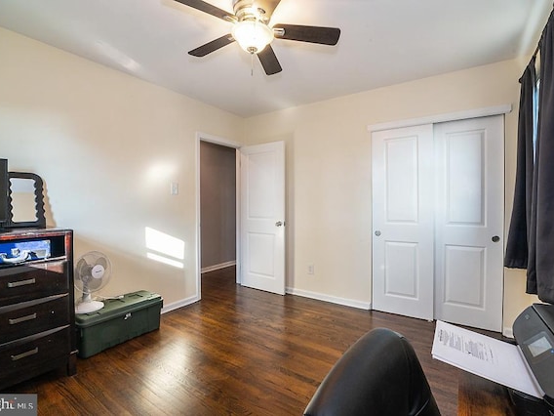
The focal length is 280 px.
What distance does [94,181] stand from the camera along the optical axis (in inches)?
101

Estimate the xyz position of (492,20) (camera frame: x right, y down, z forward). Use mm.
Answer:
(1516, -1315, 1942)

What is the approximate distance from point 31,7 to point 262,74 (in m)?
1.74

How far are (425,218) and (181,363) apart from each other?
2593mm

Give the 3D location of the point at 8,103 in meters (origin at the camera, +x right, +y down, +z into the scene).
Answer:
(-1.98, -0.77, 2.09)

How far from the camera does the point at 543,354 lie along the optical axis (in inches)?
24.0

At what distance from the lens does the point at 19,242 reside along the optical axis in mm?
1762

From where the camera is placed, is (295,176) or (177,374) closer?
(177,374)

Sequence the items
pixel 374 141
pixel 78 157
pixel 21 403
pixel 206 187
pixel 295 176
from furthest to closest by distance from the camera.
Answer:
pixel 206 187 > pixel 295 176 > pixel 374 141 > pixel 78 157 > pixel 21 403

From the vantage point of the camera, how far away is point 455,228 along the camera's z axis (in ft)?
8.97

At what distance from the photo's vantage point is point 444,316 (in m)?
2.80

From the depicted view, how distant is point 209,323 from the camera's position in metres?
2.82

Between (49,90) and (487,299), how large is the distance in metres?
4.24

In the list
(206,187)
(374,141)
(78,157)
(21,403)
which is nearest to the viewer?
(21,403)

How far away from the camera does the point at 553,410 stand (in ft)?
1.66

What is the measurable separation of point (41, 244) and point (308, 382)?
6.52 feet

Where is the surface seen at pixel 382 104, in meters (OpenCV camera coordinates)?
(1.17, -1.15, 3.07)

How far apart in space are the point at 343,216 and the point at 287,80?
164 cm

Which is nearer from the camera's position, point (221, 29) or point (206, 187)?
point (221, 29)

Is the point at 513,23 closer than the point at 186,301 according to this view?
Yes

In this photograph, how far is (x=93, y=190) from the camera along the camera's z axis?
2548mm

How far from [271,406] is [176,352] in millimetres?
1002

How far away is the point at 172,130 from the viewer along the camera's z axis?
320 cm
